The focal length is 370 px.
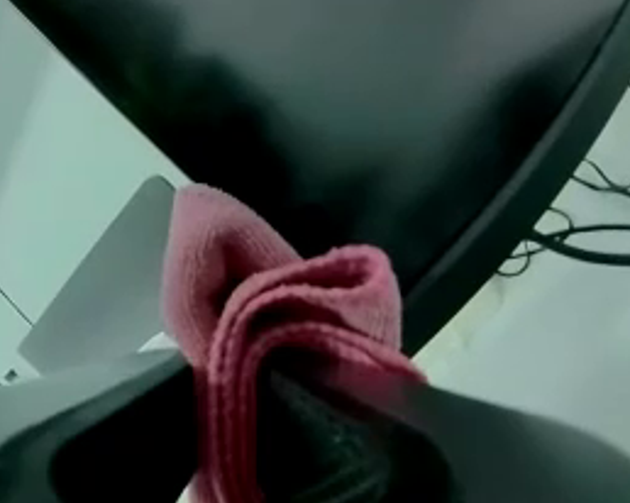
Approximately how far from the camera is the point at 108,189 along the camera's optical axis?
820 millimetres

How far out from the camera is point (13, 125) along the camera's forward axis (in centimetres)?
76.2

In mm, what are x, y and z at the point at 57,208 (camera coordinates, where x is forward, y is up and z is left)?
(893, 99, 735)

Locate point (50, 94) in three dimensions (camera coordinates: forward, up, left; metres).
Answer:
(0.692, 0.372, 0.641)

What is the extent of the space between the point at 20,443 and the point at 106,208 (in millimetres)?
952

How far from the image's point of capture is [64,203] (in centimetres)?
87.9

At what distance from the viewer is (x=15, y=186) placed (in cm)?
88.5

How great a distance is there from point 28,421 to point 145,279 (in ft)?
1.78

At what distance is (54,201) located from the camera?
88.1cm

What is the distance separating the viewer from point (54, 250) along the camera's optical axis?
99.2 cm

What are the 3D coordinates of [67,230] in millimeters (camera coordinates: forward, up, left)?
(933, 36, 722)

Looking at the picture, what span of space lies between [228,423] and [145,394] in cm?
3.2

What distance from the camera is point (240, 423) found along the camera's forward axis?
10.7 cm

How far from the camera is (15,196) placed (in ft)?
2.97

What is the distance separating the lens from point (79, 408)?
0.217ft
